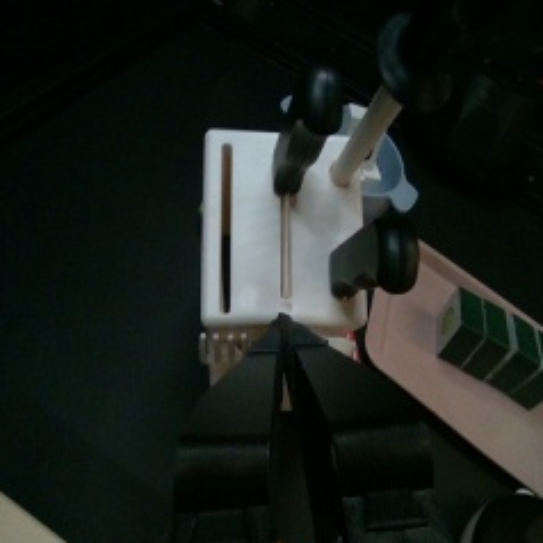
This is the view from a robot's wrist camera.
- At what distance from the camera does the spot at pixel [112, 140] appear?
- That's 364 mm.
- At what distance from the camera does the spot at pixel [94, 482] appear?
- That's 208 mm.
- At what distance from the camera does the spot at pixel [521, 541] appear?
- That's 208 mm.
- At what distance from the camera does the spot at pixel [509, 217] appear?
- That's 481 mm.
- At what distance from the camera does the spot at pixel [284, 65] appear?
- That's 544 mm.
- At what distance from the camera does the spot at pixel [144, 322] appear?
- That's 269 mm.
